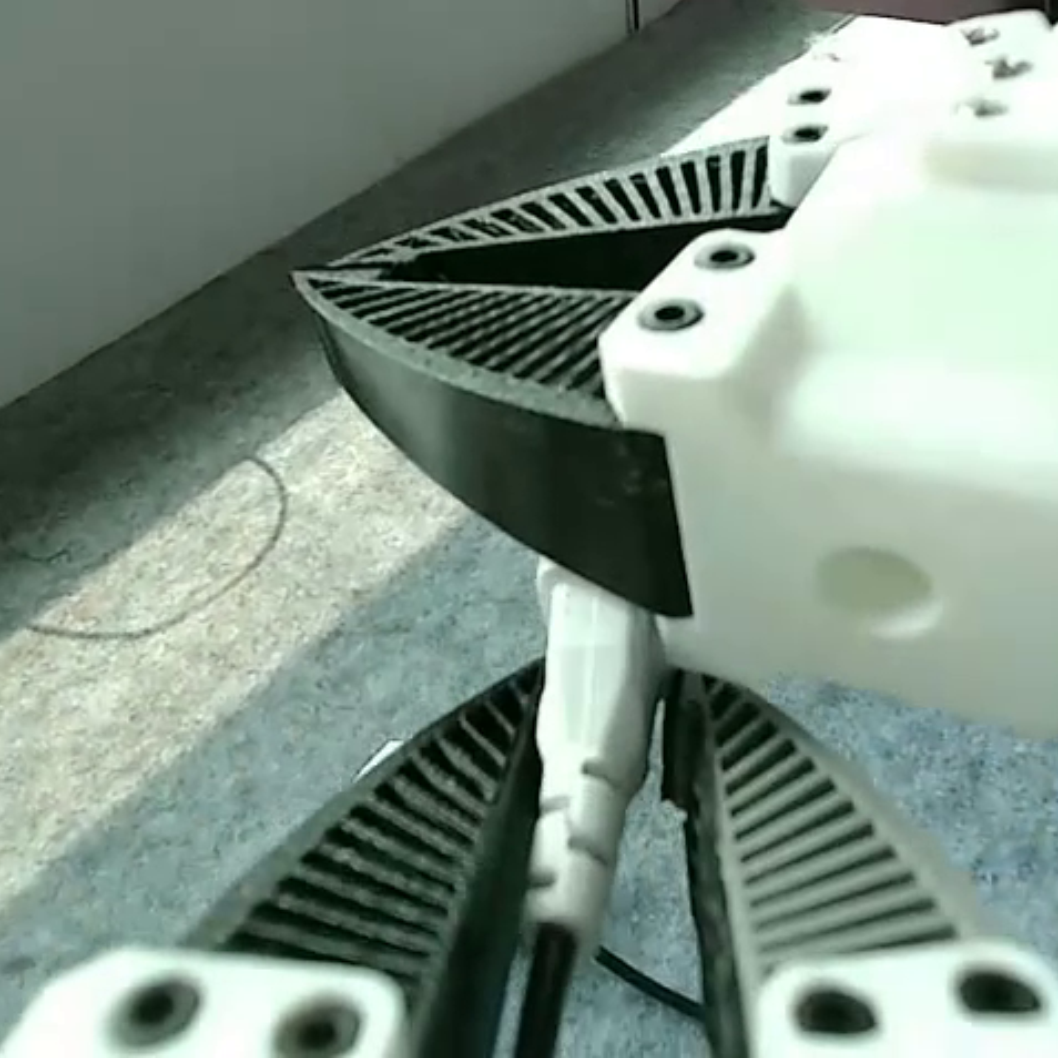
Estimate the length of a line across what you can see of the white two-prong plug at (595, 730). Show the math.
True size ≈ 3.7 cm
Edges: (587, 950), (601, 593)
Size in pixels = √((601 - 587)² + (950 - 593)²) = 357 px
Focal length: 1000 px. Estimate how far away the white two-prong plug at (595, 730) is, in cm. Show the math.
Distance = focal length · true size / size in pixels = 1000 · 3.7 / 357 = 10.4 cm
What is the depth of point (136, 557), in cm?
48.5
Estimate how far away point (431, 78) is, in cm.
67.3
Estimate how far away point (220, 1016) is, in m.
0.070
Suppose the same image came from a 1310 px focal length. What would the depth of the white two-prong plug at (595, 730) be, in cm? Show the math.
Distance = focal length · true size / size in pixels = 1310 · 3.7 / 357 = 13.6 cm
